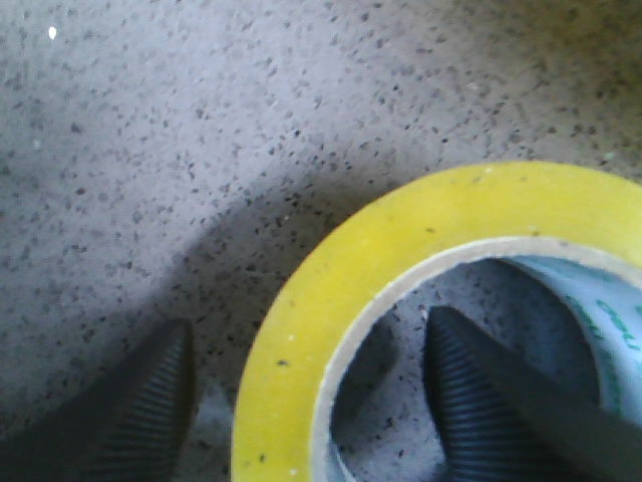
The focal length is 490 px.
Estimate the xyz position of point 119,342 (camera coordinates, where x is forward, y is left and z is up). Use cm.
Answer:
(14.8, 6.0, -3.7)

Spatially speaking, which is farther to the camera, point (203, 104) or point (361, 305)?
point (203, 104)

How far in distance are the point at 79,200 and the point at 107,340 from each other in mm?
43

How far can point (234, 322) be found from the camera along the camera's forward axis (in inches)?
5.79

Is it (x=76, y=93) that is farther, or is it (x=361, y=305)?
(x=76, y=93)

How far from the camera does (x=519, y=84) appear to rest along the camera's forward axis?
5.96 inches

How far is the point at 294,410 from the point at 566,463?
0.047 metres

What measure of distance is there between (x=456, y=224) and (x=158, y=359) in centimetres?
6.3

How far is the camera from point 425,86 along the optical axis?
0.152 m

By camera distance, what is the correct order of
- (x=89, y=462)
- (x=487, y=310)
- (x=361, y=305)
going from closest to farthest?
1. (x=89, y=462)
2. (x=361, y=305)
3. (x=487, y=310)

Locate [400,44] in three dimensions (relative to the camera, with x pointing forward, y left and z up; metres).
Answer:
(0.154, -0.025, 0.054)

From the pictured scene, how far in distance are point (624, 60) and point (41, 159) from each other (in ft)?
0.593

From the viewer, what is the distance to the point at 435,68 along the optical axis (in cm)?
15.3

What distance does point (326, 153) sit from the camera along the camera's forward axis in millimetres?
152

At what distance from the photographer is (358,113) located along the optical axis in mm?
153

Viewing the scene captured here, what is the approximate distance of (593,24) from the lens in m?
0.151

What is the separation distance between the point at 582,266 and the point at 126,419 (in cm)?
8.8

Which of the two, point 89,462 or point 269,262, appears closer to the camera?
point 89,462

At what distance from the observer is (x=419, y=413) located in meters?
0.145

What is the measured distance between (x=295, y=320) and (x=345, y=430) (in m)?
0.065

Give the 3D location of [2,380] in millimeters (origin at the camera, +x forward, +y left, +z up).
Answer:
(147, 95, -48)

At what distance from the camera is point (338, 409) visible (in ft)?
0.474

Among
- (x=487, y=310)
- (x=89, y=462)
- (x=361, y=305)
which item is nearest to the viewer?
(x=89, y=462)
